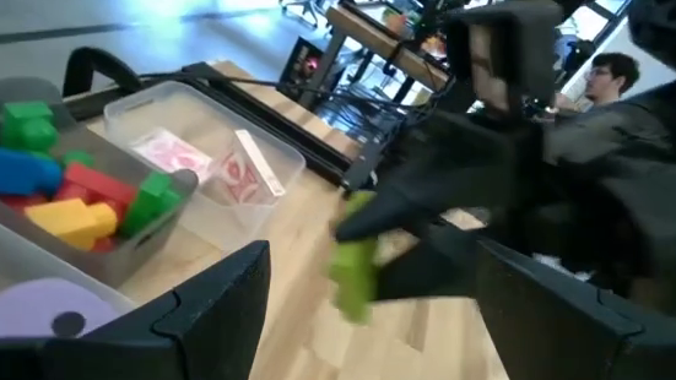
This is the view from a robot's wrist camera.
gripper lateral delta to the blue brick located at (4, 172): 27 cm to the left
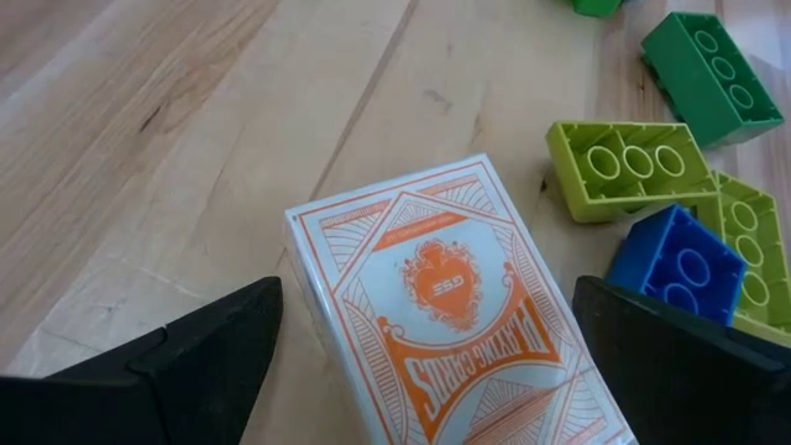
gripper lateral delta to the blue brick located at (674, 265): 8 cm to the right
